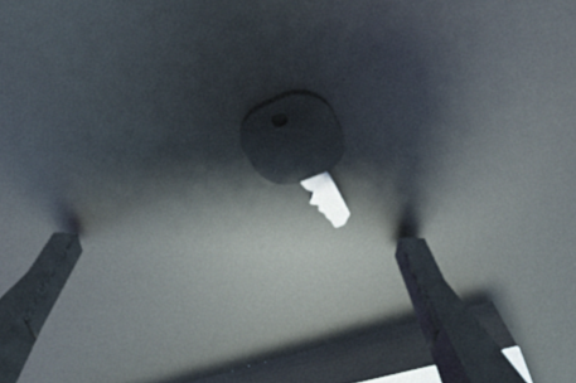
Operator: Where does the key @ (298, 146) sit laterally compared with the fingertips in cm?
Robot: Right 1.6 centimetres.
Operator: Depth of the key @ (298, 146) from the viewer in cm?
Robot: Approx. 9.7 centimetres.
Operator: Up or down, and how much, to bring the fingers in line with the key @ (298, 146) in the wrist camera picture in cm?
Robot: Up 3.5 centimetres.
